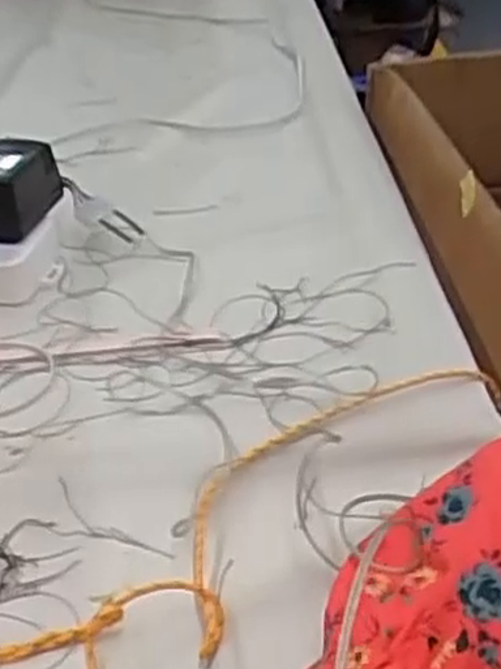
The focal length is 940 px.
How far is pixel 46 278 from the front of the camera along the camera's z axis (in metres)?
0.588

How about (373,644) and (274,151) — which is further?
(274,151)

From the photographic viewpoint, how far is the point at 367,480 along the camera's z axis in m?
0.441

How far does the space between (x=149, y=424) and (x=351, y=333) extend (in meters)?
0.130

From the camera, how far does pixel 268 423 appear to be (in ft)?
1.495

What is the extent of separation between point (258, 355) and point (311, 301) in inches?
2.46

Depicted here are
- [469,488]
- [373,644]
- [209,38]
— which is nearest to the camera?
[373,644]

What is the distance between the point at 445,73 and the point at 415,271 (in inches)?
9.61

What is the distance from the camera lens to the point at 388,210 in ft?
2.101

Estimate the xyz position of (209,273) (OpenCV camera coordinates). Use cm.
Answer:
(-2.6, -3.8, 59.0)

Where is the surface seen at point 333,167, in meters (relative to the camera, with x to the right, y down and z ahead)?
(0.061, -0.123, 0.710)

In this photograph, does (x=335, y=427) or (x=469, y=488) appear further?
(x=335, y=427)

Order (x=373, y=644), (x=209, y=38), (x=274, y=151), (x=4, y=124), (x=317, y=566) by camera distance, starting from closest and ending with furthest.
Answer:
(x=373, y=644), (x=317, y=566), (x=274, y=151), (x=4, y=124), (x=209, y=38)

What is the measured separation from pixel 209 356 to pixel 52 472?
120 millimetres

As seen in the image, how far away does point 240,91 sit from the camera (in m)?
0.828

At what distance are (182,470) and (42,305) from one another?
182mm

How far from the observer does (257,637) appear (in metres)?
0.364

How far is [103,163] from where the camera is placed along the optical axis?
0.749 metres

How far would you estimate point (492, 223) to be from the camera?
23.37 inches

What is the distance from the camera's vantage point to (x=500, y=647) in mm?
282

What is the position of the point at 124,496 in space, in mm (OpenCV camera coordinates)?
(-58, 75, 430)

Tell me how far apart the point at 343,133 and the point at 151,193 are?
6.69 inches

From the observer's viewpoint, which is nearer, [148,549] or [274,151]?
[148,549]
